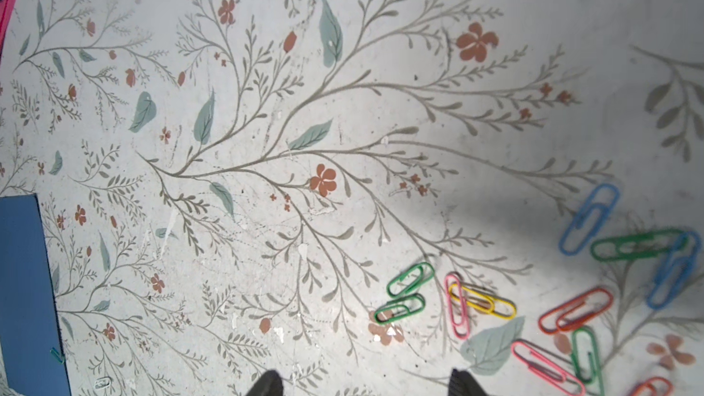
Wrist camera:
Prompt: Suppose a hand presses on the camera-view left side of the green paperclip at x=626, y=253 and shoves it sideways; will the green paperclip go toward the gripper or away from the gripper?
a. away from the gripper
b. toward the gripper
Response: a

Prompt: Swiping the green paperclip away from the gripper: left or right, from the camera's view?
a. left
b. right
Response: b

